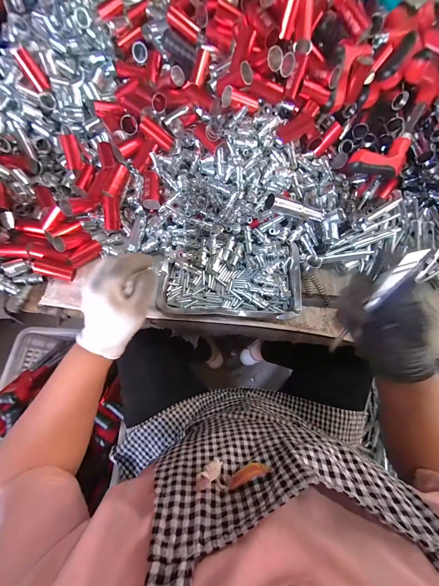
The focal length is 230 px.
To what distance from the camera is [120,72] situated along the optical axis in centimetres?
50.7

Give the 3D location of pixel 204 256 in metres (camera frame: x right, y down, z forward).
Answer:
(-0.028, -0.069, 0.435)

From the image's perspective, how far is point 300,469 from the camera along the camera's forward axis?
0.197m

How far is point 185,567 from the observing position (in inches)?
5.88

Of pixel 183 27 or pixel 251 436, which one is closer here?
pixel 251 436

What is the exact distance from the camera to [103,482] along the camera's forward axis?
57.4cm

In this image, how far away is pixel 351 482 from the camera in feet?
0.671

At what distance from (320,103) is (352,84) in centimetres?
7.0

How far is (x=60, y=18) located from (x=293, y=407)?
1012mm

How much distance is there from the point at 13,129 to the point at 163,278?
439 mm

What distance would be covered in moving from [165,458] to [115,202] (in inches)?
17.04

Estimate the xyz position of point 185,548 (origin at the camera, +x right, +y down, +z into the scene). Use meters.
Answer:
(-0.024, 0.176, 0.160)

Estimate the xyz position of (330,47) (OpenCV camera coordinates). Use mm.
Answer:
(225, -495, 469)

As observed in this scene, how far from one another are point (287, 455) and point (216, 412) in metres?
0.263

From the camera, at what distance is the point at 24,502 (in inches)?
8.37

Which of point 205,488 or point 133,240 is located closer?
point 205,488

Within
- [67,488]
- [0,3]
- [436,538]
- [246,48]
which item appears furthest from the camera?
[0,3]

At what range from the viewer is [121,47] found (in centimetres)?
49.4

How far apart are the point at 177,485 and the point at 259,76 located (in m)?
0.599

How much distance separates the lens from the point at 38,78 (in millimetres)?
462

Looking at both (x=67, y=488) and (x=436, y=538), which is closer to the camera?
(x=436, y=538)

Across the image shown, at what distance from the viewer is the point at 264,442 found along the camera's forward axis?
0.269 metres

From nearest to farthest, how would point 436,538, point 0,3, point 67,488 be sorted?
point 436,538
point 67,488
point 0,3
